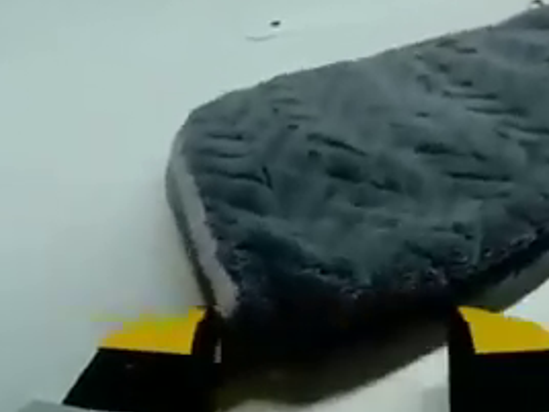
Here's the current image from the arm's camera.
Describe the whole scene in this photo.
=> A dark grey, plush piece of fabric, apparently folded, lies on a plain pale surface. Two black gripper fingers with yellow tips reach in from the bottom of the view, one on each side. A small dark mark or object sits on the pale surface near the top.
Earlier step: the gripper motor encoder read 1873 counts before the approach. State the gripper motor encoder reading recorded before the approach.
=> The gripper motor encoder read 1873 counts.
Pick the farther one: the spot at pixel (78, 167) or the grey plush folded towel seen at (433, 162). Tell me briefly.
=> That's the spot at pixel (78, 167).
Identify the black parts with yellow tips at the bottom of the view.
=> They are the fingers of the gripper.
